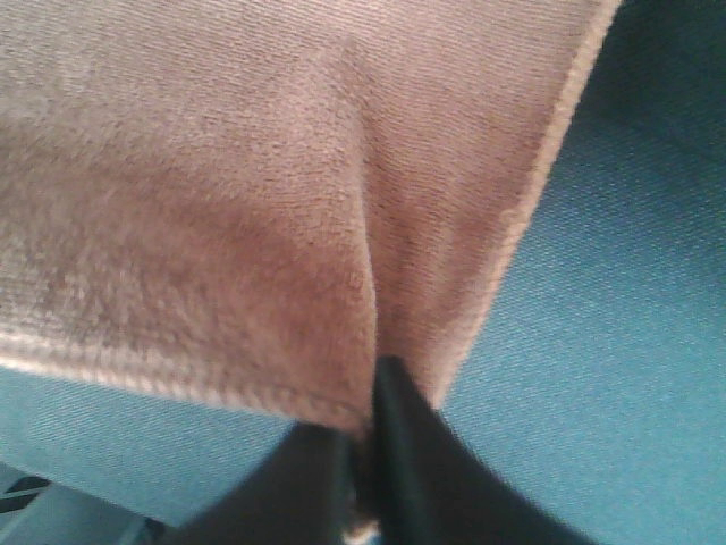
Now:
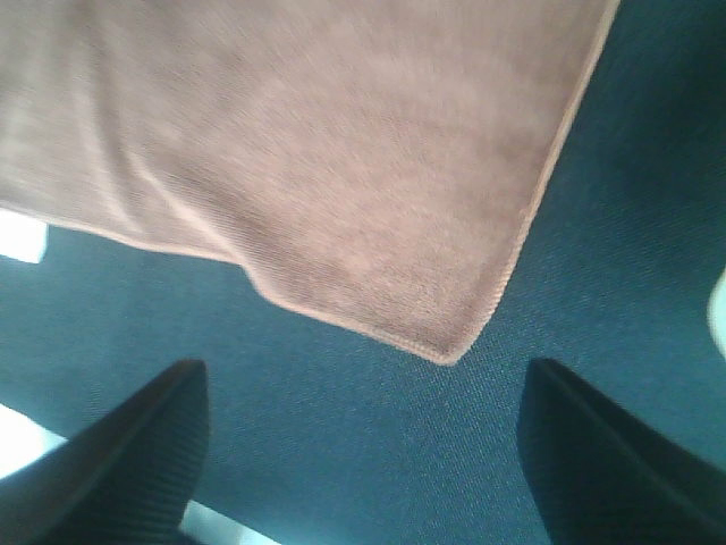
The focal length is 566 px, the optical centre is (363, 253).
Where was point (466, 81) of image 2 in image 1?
out of view
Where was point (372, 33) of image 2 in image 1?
out of view
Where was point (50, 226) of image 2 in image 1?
out of view
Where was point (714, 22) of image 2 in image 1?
out of view
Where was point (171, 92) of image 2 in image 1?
out of view
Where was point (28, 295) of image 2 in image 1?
out of view
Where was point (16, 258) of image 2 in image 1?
out of view
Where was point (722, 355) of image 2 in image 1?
out of view
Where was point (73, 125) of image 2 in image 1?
out of view
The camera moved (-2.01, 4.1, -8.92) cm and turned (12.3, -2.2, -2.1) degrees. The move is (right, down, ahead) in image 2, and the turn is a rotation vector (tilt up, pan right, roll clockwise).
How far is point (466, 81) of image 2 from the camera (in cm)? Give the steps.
In image 1: out of view, so can't triangulate
Depth by eye ~ 27.3 cm
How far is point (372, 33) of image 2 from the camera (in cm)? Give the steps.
In image 1: out of view, so can't triangulate
Depth by eye ~ 27.4 cm
